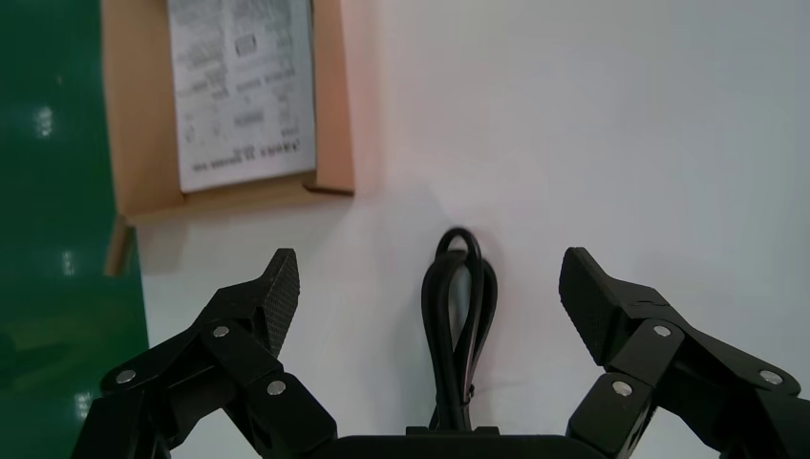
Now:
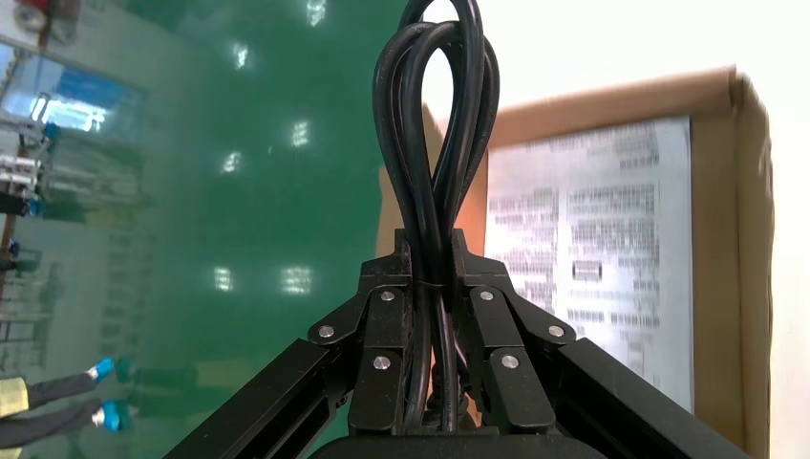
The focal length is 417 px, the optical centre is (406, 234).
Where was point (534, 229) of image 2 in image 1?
[206, 21]
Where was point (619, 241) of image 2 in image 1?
[264, 10]
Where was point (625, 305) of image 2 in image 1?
[272, 65]
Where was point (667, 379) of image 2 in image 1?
[303, 116]
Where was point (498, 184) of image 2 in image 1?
out of view
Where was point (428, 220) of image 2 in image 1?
moved
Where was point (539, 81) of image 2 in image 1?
out of view
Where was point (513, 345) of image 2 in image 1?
on the gripper
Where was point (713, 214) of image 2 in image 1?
out of view
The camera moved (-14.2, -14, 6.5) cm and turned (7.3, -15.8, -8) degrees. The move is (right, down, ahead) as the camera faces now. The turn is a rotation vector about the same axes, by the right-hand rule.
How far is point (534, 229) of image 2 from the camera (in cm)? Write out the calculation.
In image 1: (206, 21)
Lens distortion: small
Corrected for the turn = (206, 21) rotated by (-7.3, 15.8, 8) degrees = (364, 83)
Parallax in x = 364 - 534 = -170 px
Pixels from centre = 364 - 406 = -42 px
Depth = (focal length * move right - pixels from centre * move ahead) / parallax = (417 * (-14.2) - (-42) * 6.5) / (-170) = (-5921.4 - (-273)) / (-170) = -5648.4 / (-170) = 33.2 cm
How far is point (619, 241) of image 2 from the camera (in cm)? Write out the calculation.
In image 1: (264, 10)
Lens distortion: small
Corrected for the turn = (264, 10) rotated by (-7.3, 15.8, 8) degrees = (414, 74)
Parallax in x = 414 - 619 = -205 px
Pixels from centre = 414 - 406 = 8 px
Depth = (focal length * move right - pixels from centre * move ahead) / parallax = (417 * (-14.2) - 8 * 6.5) / (-205) = (-5921.4 - 52) / (-205) = -5973.4 / (-205) = 29.1 cm
